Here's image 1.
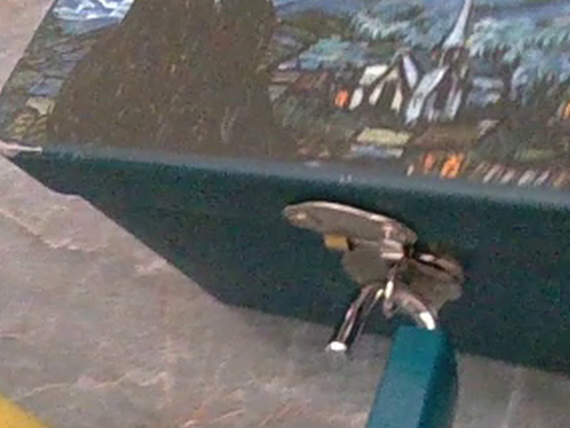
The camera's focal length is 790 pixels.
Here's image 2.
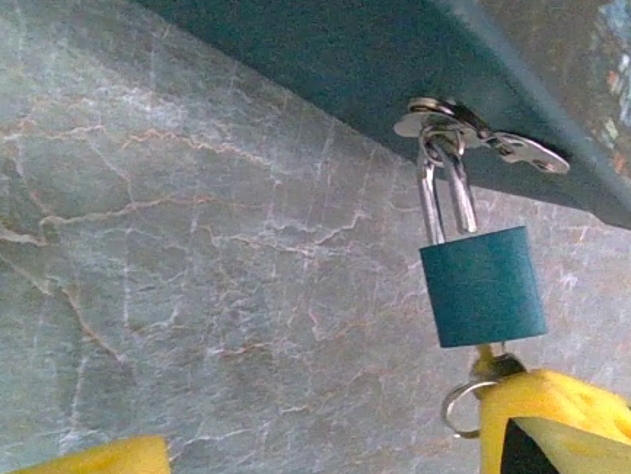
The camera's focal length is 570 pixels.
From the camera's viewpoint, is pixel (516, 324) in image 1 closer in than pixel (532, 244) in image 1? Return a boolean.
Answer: False
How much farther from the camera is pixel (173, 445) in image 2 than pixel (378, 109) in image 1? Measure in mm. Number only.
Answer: 36
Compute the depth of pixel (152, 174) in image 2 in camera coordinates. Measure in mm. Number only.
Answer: 126
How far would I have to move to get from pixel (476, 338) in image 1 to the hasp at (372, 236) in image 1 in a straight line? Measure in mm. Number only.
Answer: 47
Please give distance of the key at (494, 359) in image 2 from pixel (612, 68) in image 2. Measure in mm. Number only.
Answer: 66
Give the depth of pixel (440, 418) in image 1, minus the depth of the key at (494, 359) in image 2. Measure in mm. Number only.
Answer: -22
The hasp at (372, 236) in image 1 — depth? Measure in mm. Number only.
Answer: 119
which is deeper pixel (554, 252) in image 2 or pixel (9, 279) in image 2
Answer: pixel (554, 252) in image 2
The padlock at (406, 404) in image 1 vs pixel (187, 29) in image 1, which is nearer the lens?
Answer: padlock at (406, 404) in image 1
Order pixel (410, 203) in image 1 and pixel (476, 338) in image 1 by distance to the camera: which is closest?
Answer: pixel (410, 203) in image 1
